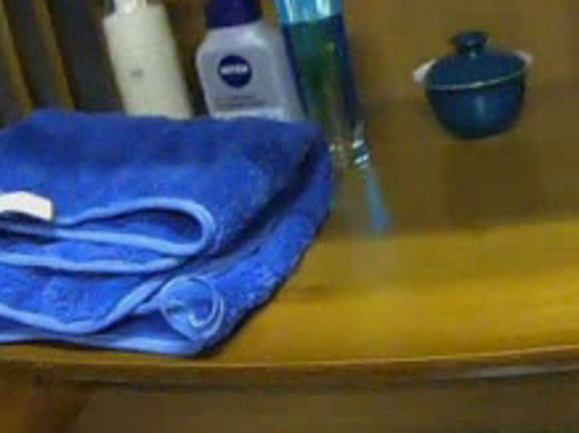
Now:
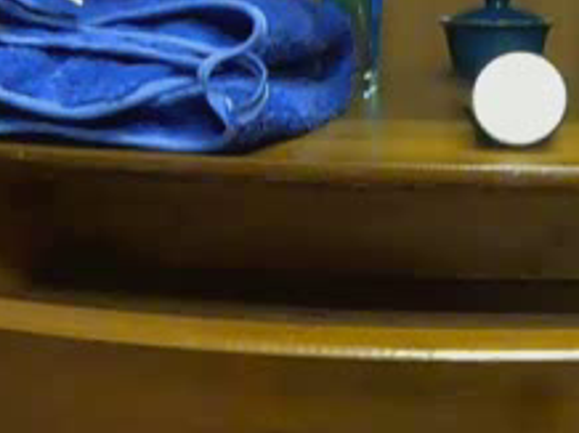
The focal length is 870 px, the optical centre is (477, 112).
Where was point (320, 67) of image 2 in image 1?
[289, 201]
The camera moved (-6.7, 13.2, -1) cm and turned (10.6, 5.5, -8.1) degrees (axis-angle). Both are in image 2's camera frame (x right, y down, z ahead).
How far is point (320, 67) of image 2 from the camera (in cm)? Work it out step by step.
Same point in image 1: (289, 201)
Lens distortion: too large to triangulate
Estimated depth ≈ 41.9 cm
